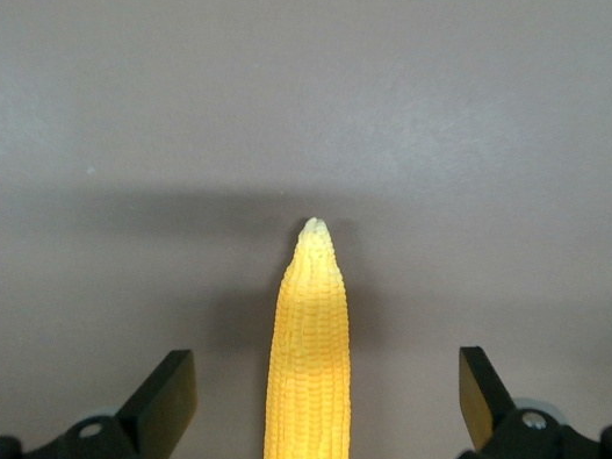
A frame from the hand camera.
jaw tips to the corn seen at (x=307, y=408) forward along the approach axis: 2.5 inches
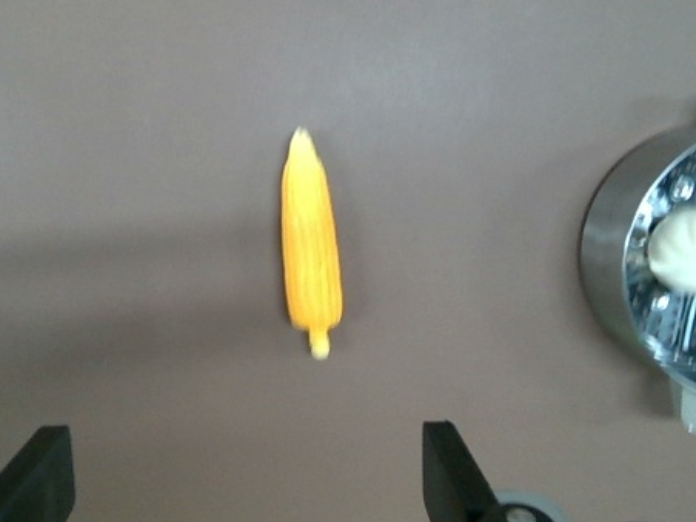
jaw tips to the corn seen at (x=313, y=291) forward along the approach axis: 14.3 inches
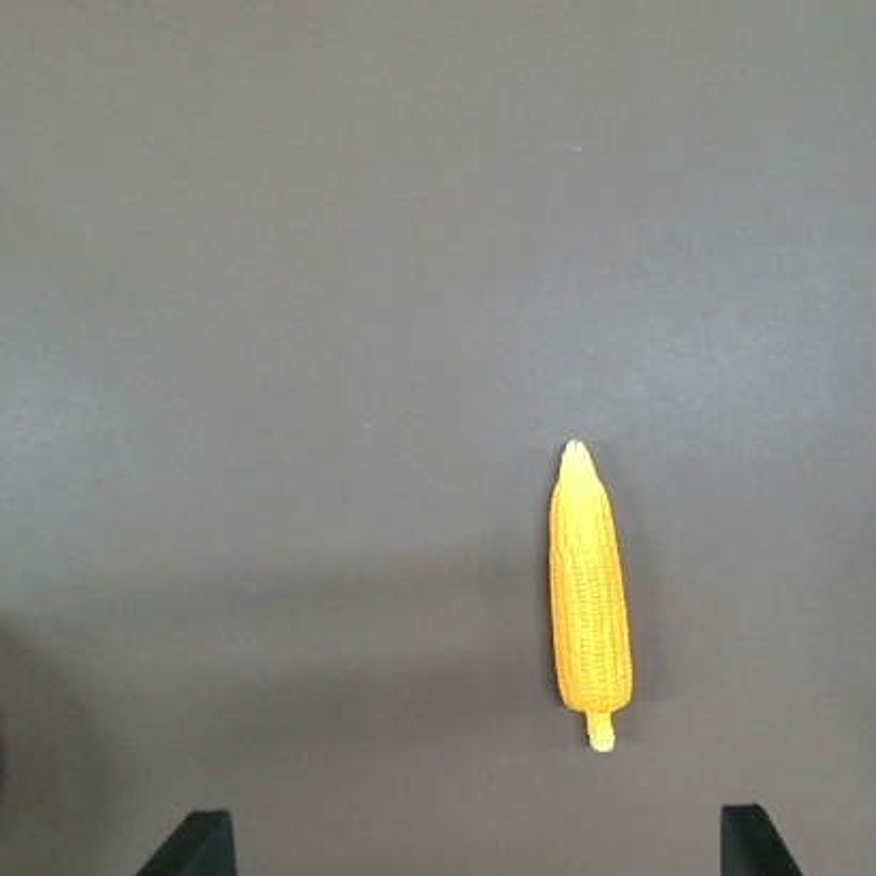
jaw tips to the corn seen at (x=595, y=663) forward along the approach axis: 14.4 inches
